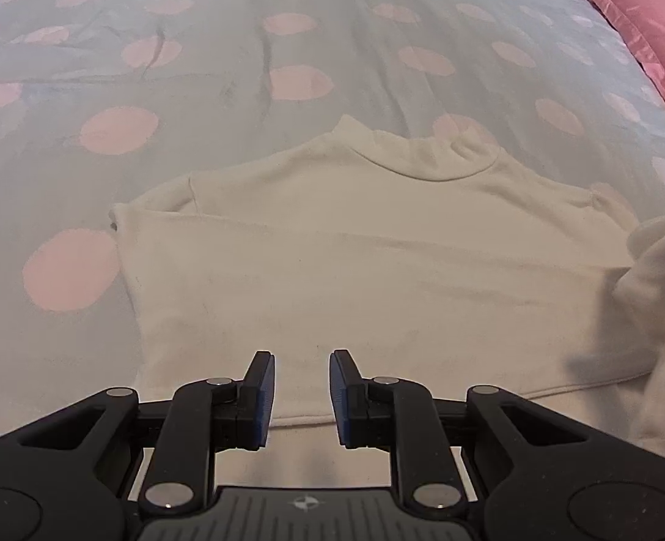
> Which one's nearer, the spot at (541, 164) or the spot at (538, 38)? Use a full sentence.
Looking at the spot at (541, 164) and the spot at (538, 38), the camera sits closer to the spot at (541, 164).
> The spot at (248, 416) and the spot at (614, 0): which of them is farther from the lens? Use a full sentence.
Of the spot at (248, 416) and the spot at (614, 0), the one sitting further away is the spot at (614, 0).
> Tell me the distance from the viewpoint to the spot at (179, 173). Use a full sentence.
In this image, the depth of the spot at (179, 173) is roughly 34.0 cm.
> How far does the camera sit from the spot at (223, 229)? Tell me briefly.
The scene depth at the spot at (223, 229) is 31.4 cm.
